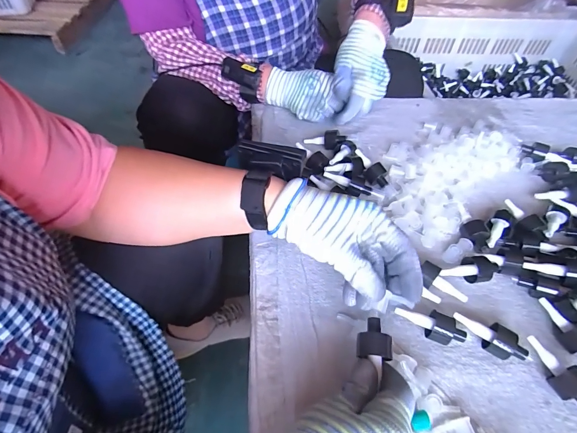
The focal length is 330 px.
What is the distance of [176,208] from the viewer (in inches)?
12.58

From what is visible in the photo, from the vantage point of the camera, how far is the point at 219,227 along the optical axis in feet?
1.118

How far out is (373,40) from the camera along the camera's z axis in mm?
506

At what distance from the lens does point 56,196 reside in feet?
0.923

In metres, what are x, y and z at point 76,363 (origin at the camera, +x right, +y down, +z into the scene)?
(-0.224, 0.155, 0.350)

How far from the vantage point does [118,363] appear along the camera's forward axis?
36.4 cm

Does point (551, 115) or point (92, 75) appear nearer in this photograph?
point (551, 115)

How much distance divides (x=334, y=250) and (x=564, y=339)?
0.864ft

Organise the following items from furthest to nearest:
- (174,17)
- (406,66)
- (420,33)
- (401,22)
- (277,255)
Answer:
(420,33), (406,66), (174,17), (401,22), (277,255)

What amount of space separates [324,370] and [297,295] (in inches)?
3.27

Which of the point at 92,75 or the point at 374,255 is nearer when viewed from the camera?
the point at 374,255

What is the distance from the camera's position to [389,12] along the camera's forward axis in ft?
1.593

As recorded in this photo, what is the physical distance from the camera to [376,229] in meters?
0.297

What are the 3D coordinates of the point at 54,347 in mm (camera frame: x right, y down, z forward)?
(-155, 86, 219)

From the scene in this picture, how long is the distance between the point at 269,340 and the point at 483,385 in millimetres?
212

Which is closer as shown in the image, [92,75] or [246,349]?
[246,349]

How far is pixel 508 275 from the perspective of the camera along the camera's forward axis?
1.279 feet

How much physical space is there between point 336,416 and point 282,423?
9.1 cm

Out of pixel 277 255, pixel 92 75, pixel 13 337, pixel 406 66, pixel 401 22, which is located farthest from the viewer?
pixel 92 75

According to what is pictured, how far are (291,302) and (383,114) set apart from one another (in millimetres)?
400

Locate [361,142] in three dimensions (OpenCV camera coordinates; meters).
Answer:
(0.117, -0.119, 0.533)

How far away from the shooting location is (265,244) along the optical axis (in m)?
0.413

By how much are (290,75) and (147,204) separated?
359 mm
